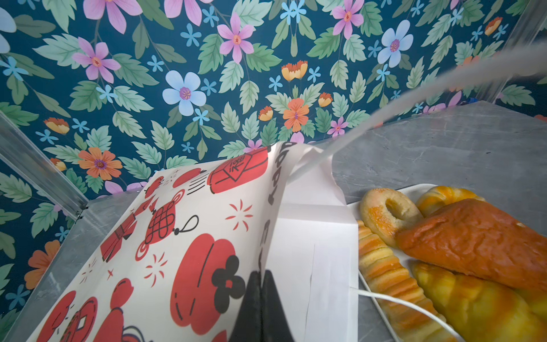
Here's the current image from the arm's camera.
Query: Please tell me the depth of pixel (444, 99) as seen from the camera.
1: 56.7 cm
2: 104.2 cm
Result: 1: 56.7 cm
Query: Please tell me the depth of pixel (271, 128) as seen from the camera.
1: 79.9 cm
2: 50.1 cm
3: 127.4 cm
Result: 2: 50.1 cm
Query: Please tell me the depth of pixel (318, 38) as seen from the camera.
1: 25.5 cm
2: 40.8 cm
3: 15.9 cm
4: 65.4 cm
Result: 2: 40.8 cm
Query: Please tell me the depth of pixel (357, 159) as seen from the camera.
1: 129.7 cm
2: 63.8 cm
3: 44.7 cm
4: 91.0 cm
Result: 3: 44.7 cm
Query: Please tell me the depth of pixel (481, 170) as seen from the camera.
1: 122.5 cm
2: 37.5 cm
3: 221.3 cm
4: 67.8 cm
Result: 2: 37.5 cm
